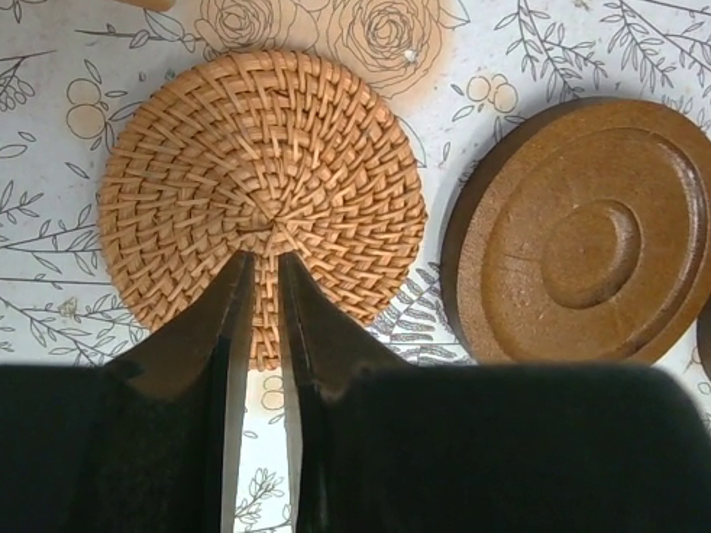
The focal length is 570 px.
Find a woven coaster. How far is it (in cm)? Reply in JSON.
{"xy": [268, 155], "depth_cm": 16.1}
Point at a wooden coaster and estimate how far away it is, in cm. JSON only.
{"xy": [587, 232], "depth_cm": 19.3}
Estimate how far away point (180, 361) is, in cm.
7.8
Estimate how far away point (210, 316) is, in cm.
9.8
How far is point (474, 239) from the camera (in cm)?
17.9
